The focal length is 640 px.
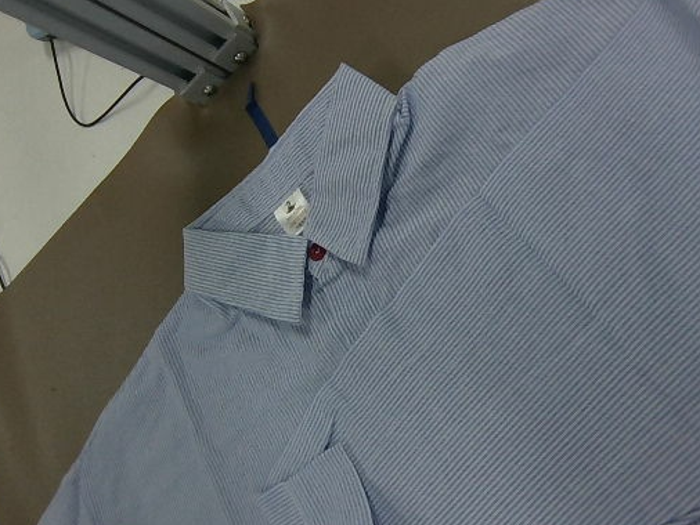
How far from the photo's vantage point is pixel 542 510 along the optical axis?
300 millimetres

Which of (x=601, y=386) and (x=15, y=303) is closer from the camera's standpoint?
(x=601, y=386)

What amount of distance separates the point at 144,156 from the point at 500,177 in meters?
0.292

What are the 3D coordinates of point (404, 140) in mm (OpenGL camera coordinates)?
(32, 71, -370)

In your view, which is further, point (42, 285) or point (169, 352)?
point (42, 285)

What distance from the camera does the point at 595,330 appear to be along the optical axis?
0.975 ft

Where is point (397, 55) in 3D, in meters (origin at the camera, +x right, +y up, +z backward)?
(0.029, 0.125, -0.383)

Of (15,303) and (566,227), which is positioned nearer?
(566,227)

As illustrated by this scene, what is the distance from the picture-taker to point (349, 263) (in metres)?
0.381

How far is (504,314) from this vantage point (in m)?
0.324

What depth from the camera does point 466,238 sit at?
13.34 inches

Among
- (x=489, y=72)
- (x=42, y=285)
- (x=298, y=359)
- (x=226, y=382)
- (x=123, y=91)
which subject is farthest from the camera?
(x=123, y=91)

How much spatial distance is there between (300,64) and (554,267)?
22.0 centimetres

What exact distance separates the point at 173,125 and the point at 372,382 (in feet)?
0.832

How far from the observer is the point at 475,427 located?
32.4 cm

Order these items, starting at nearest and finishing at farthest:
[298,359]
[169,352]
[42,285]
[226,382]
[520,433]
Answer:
[520,433] < [298,359] < [226,382] < [169,352] < [42,285]

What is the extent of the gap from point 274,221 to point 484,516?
0.710ft

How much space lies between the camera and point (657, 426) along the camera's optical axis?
277 millimetres

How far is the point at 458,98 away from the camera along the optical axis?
13.61 inches

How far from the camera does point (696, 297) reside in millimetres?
275

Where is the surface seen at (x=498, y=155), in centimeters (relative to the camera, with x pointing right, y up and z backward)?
(8.0, 5.8, -34.0)

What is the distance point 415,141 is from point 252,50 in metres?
0.151

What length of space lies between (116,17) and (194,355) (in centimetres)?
22.0
